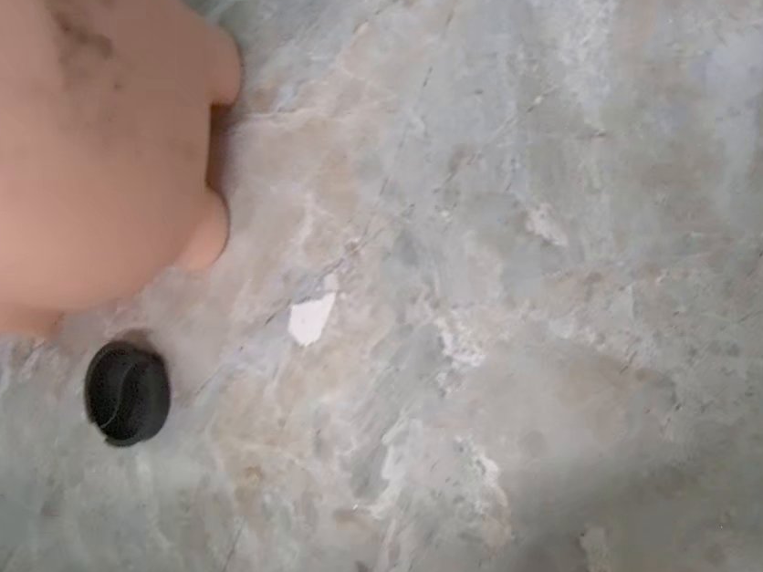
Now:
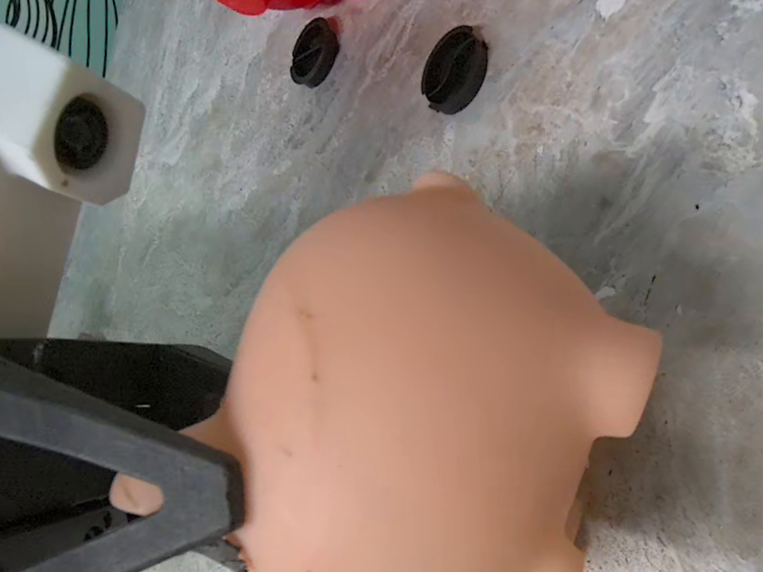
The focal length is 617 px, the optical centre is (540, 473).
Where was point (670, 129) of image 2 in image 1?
[414, 490]
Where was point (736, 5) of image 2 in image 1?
[451, 355]
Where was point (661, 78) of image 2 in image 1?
[388, 430]
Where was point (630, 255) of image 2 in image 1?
out of view
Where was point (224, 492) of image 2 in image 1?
moved
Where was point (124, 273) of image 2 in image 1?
out of view
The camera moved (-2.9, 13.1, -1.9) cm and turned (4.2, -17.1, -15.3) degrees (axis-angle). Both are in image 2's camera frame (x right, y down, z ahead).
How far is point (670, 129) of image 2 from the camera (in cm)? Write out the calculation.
In image 1: (414, 490)
Lens distortion: small, but non-square pixels can throw off triangulation
Depth ~ 21.8 cm
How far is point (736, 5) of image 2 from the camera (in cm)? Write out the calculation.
In image 1: (451, 355)
Lens distortion: small, but non-square pixels can throw off triangulation
Depth ~ 21.0 cm
